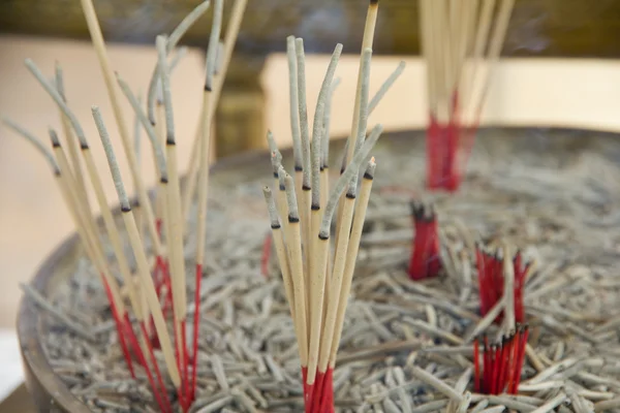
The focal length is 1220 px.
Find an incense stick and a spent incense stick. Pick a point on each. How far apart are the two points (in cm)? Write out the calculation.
Incense stick: pixel (137, 251), depth ≈ 51.3 cm
Spent incense stick: pixel (175, 227), depth ≈ 52.9 cm
Difference in the image plane ≈ 1.7 cm
Depth difference = 52.9 - 51.3 = 1.6 cm
Distance = sqrt(difference in the image plane^2 + depth difference^2) = sqrt(1.7^2 + 1.6^2) = 2.3 cm
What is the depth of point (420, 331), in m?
0.600
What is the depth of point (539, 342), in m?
0.592
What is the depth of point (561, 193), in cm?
77.7
